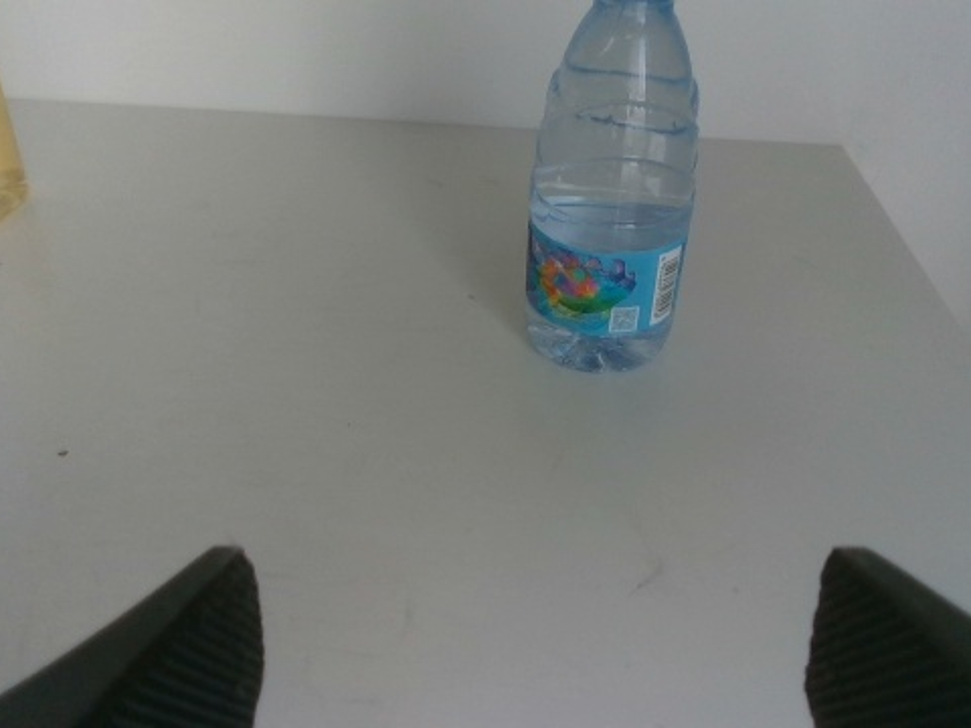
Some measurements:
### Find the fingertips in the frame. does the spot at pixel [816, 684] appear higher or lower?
Lower.

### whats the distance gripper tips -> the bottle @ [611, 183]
24.7 centimetres.

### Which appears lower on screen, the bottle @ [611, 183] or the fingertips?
The fingertips.

